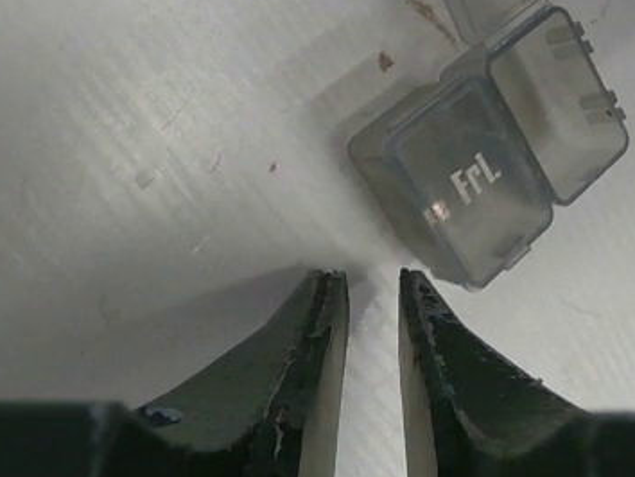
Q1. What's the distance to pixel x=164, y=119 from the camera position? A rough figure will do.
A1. 5 in

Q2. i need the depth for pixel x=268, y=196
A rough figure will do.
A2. 6 in

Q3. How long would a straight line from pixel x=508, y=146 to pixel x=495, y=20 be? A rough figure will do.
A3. 1 in

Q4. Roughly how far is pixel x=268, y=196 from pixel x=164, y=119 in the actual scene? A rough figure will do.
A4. 1 in

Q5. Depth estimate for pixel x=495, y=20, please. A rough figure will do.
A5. 6 in

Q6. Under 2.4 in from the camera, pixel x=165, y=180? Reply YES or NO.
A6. NO

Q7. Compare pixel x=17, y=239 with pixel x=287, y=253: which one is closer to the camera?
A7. pixel x=17, y=239

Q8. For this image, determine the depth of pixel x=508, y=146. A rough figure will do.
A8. 6 in

